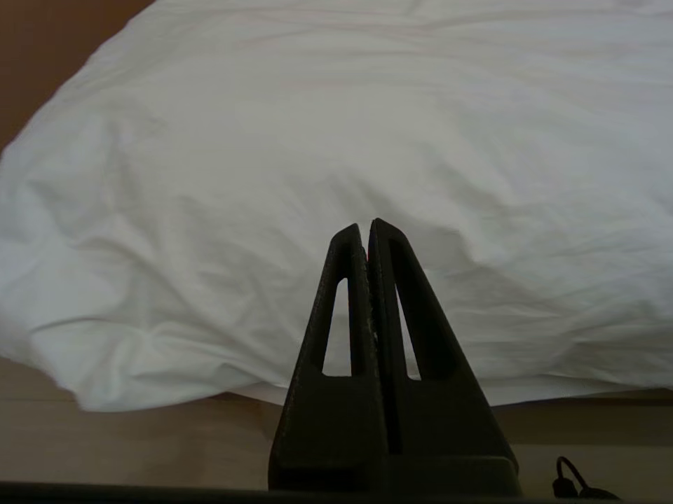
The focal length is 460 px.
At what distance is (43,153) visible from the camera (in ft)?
1.360

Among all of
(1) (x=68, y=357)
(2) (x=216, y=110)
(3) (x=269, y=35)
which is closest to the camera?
(1) (x=68, y=357)

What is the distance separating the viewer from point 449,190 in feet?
1.185

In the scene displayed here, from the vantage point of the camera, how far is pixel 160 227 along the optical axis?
0.367m

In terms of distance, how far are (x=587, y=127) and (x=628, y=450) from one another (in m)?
0.665

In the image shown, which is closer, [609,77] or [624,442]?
[609,77]

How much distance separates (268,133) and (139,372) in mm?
225

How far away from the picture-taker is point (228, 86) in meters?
0.413

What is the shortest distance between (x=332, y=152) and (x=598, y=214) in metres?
0.208

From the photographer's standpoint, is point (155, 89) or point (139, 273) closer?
point (139, 273)

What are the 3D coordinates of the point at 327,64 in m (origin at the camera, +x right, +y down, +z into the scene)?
(-0.009, -0.176, 0.430)

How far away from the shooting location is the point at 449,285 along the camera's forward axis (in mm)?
377

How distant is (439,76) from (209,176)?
0.713ft

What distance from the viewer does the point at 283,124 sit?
0.379 m

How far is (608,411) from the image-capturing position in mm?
824

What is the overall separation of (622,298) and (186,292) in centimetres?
33.8

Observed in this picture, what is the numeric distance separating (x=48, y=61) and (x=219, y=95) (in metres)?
1.482

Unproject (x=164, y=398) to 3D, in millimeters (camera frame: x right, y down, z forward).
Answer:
(-146, 125, 384)

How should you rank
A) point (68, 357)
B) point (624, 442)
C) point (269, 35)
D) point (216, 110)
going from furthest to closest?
point (624, 442) → point (269, 35) → point (216, 110) → point (68, 357)

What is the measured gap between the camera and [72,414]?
822 millimetres

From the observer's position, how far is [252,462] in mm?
757

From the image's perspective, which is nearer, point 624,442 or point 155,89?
point 155,89

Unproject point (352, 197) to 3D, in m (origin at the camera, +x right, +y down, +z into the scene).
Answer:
(0.013, -0.042, 0.361)
